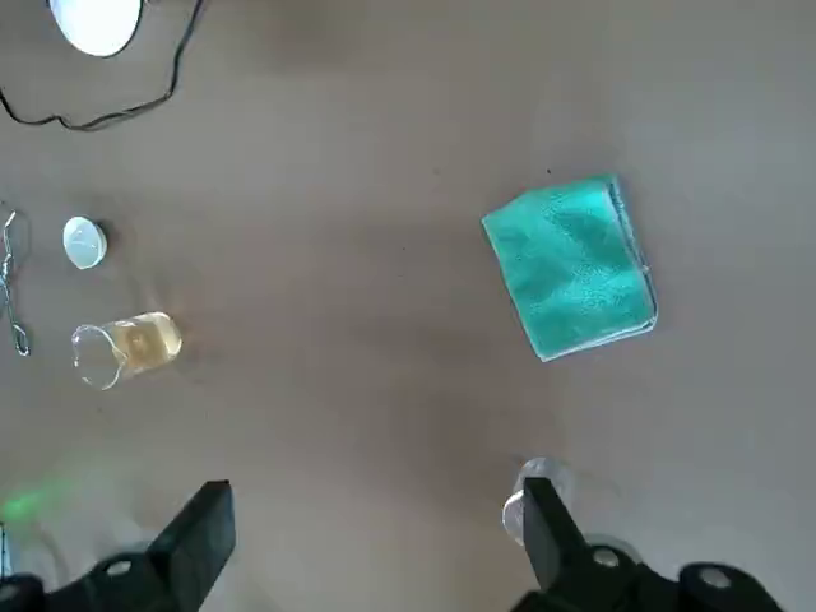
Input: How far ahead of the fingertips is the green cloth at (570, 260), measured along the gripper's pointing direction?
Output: 28 cm
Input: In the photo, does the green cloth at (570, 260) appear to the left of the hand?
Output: No
